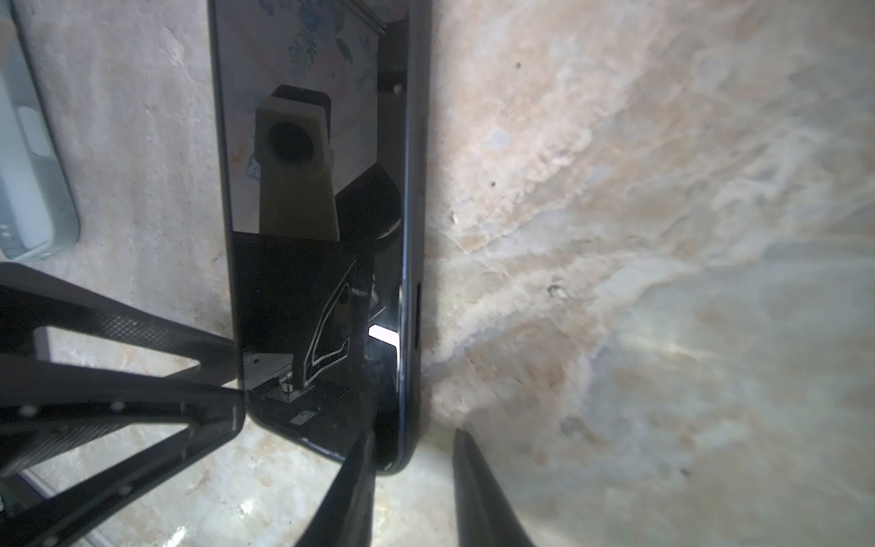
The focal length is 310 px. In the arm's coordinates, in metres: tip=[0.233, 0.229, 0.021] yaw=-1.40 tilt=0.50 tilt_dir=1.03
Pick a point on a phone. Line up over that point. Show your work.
Phone: at (320, 67)
Where the gripper would land: (414, 442)
Gap right in the picture ≈ -0.028 m
Gap up in the picture ≈ 0.105 m
Picture right, in the arm's axes = (cos(yaw), sin(yaw)) = (cos(-1.40), sin(-1.40)) = (0.170, -0.985)
Picture up, in the arm's axes = (-sin(yaw), cos(yaw)) = (0.985, 0.170)
Move = gap right * picture right + gap up * picture up = -0.028 * (0.170, -0.985) + 0.105 * (0.985, 0.170) = (0.099, 0.045) m
New position = tip + move = (0.233, 0.229) + (0.099, 0.045) = (0.332, 0.274) m
Length of the move = sqrt(0.099^2 + 0.045^2) = 0.109 m
Lined up to begin with (within 0.02 m)? 0.109 >= 0.02, so no
